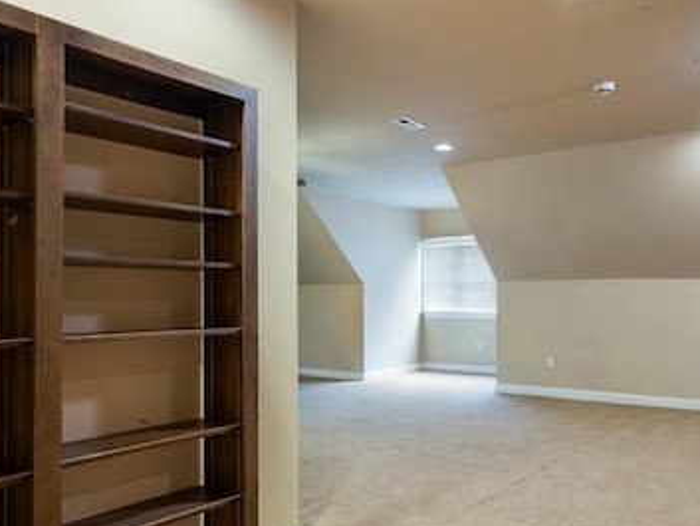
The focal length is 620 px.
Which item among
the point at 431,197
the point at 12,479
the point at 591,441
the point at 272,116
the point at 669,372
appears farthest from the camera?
the point at 431,197

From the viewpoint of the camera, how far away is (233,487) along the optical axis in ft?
7.84

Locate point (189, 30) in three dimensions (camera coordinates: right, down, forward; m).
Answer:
(-0.59, -0.87, 2.60)

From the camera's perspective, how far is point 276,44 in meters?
2.93

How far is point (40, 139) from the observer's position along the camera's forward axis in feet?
6.31

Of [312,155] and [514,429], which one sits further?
[312,155]

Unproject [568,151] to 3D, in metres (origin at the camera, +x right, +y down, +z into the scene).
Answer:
(2.02, -1.02, 5.64)

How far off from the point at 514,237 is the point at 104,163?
5.16 m

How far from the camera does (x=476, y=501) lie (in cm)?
347

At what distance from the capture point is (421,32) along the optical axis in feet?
11.0

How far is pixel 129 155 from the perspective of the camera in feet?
8.04

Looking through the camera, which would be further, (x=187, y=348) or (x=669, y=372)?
(x=669, y=372)

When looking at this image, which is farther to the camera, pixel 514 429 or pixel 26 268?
pixel 514 429

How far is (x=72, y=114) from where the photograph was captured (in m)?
2.11

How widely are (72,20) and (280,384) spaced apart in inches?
60.3

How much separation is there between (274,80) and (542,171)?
3745 millimetres

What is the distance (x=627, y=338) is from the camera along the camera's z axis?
6.42 meters

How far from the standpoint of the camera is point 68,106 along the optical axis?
200 centimetres

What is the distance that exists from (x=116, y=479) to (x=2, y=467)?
448 mm

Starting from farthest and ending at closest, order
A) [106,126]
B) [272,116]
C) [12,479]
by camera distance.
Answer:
[272,116] → [106,126] → [12,479]

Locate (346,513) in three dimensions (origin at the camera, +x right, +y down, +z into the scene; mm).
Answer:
(-15, 1389, 3392)

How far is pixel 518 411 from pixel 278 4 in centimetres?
462

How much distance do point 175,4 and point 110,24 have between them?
1.00 ft
